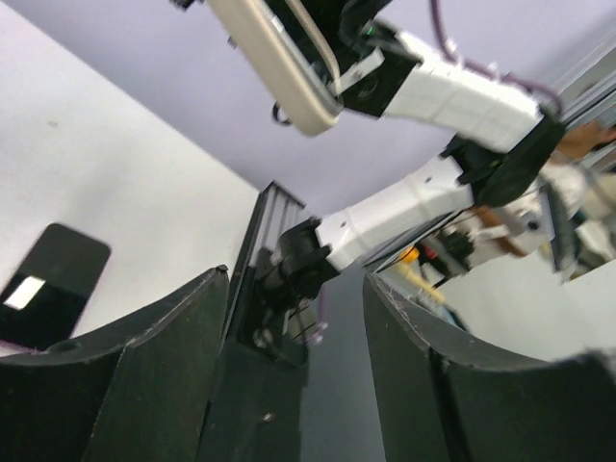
checking depth order, the spot at column 421, row 279 or the spot at column 234, row 315 nearer the camera? -> The spot at column 234, row 315.
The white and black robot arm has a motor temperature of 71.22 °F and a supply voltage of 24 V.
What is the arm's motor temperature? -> The arm's motor temperature is 71.22 °F.
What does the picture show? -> A wrist camera view shows black gripper fingers near a white table with a flat dark rectangular object on it, and a white and black robot arm beyond.
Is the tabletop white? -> Yes, the tabletop is white.
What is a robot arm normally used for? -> Moving and handling objects.
The point at column 67, row 265 — depth, in inches? Roughly is fine. Spell it out. -> Sixteen inches.
